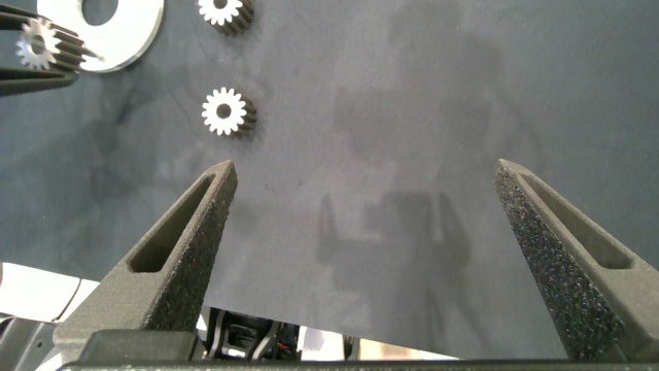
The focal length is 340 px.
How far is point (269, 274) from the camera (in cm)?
31.1
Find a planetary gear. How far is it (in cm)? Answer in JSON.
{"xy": [51, 46], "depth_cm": 25.4}
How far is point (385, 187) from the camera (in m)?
0.294
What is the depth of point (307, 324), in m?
0.305
